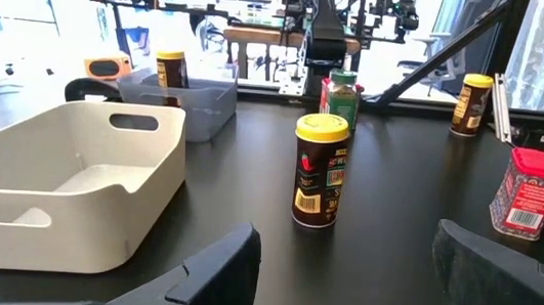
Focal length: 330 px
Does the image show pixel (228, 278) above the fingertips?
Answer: Nope.
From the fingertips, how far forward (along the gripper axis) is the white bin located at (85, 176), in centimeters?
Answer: Still 29cm.
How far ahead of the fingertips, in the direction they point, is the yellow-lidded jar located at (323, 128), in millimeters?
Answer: 214mm or so.
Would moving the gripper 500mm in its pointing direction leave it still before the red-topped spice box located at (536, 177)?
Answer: nope
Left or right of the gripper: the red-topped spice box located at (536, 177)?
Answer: Easy: right.
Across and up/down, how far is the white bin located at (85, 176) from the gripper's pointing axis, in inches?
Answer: It's 12in left and 3in down in the gripper's frame.
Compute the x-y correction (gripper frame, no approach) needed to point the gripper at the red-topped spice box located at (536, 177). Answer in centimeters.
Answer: Shift 21cm right and 5cm down.
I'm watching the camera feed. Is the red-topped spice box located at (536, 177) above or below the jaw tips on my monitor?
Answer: In the photo, the red-topped spice box located at (536, 177) is above the jaw tips.
